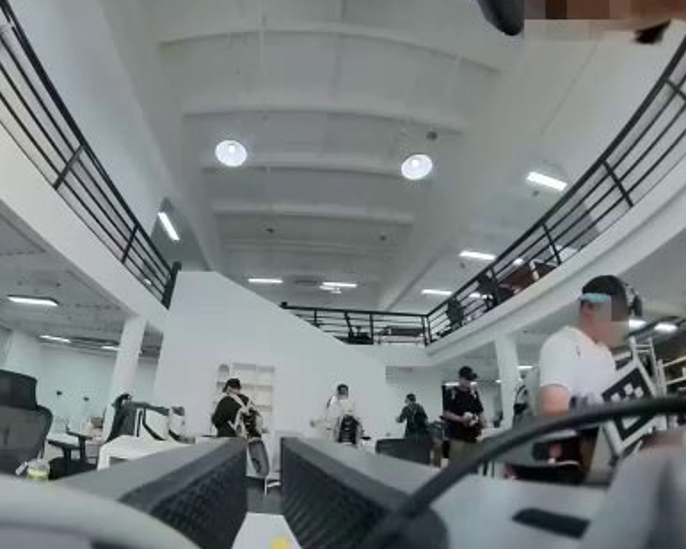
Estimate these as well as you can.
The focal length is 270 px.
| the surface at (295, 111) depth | 4.82 metres |
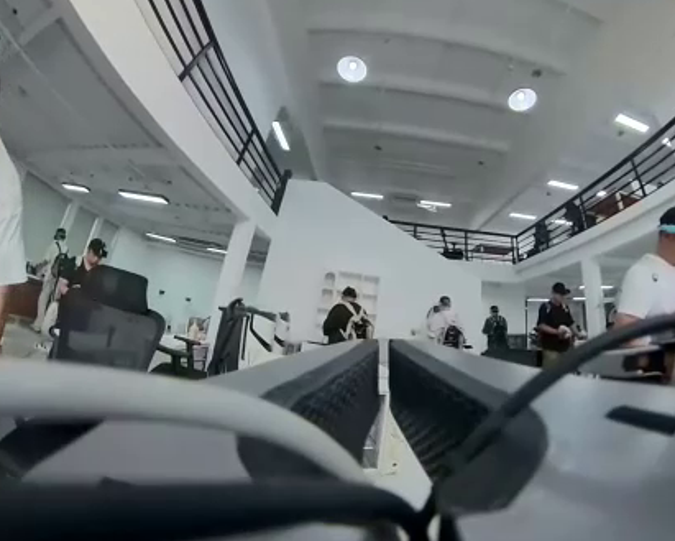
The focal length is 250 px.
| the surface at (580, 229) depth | 3.56 metres |
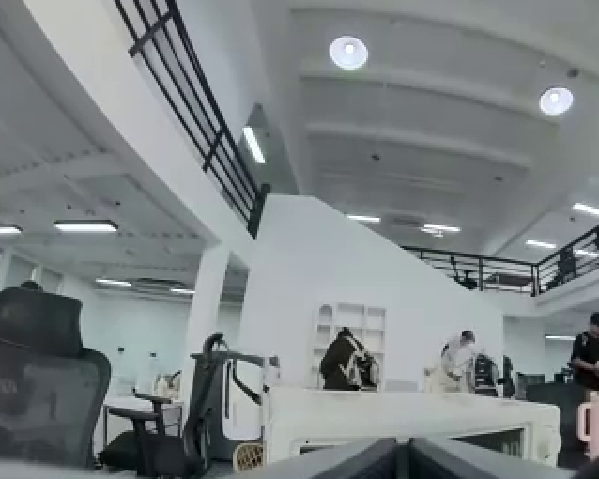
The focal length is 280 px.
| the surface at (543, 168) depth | 5.00 metres |
